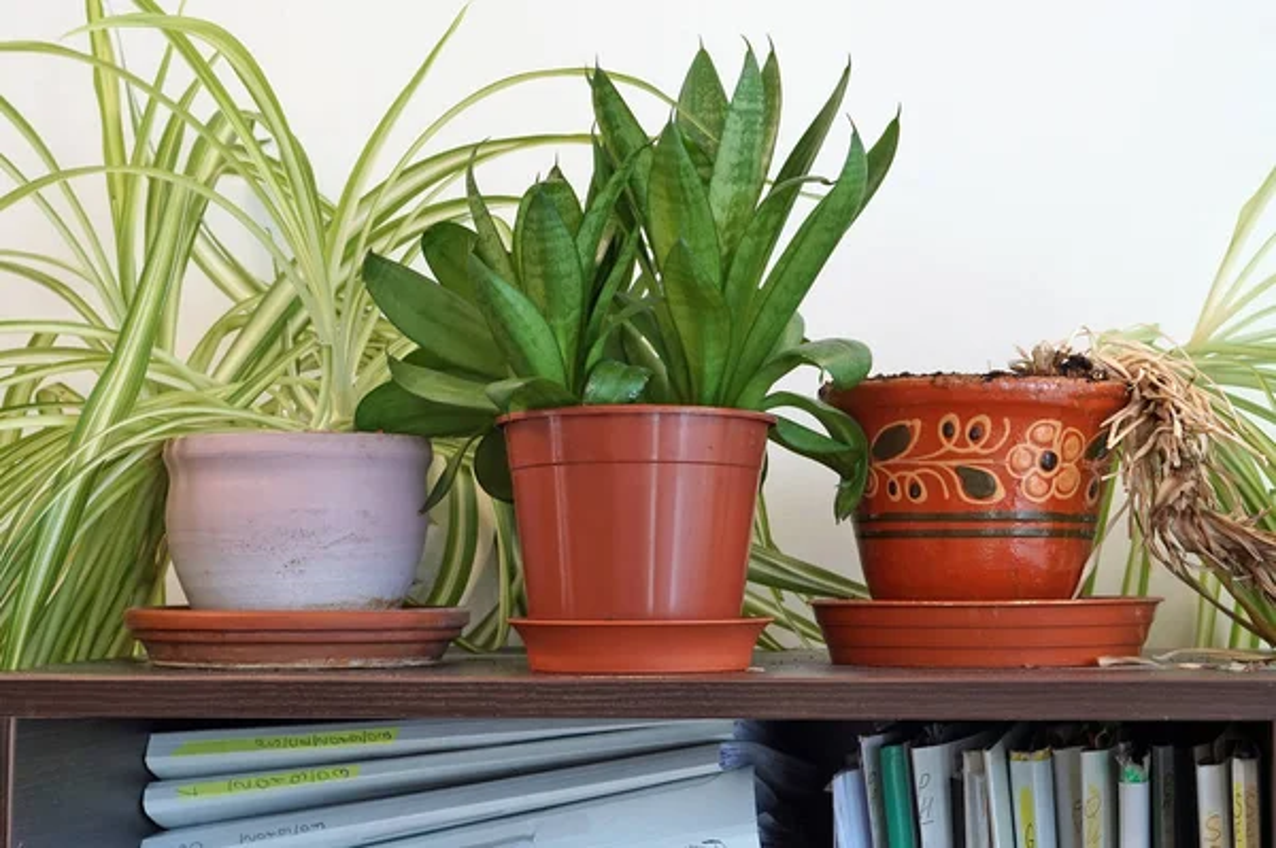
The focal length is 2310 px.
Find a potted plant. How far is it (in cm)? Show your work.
Location: (639, 366)
Edge pixels: (566, 668), (707, 56)
Apparent size = sqrt((707 - 566)**2 + (668 - 56)**2) = 628 px
Real size ~ 29.3 cm
Depth = focal length * real size / apparent size = 2310 * 29.3 / 628 = 107.8 cm
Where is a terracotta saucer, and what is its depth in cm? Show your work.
Location: (983, 632)
Edge pixels: (826, 636), (1149, 628)
Apparent size = sqrt((1149 - 826)**2 + (636 - 628)**2) = 323 px
Real size ~ 15.3 cm
Depth = focal length * real size / apparent size = 2310 * 15.3 / 323 = 109.4 cm
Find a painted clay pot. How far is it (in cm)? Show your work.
Location: (981, 483)
Edge pixels: (855, 517), (1106, 451)
Apparent size = sqrt((1106 - 855)**2 + (517 - 451)**2) = 260 px
Real size ~ 12.5 cm
Depth = focal length * real size / apparent size = 2310 * 12.5 / 260 = 111.1 cm
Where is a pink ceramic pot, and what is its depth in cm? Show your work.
Location: (296, 519)
Edge pixels: (169, 521), (426, 517)
Apparent size = sqrt((426 - 169)**2 + (521 - 517)**2) = 257 px
Real size ~ 12.5 cm
Depth = focal length * real size / apparent size = 2310 * 12.5 / 257 = 112.4 cm
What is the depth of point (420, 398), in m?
1.146
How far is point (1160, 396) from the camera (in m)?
1.105
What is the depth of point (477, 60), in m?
1.422
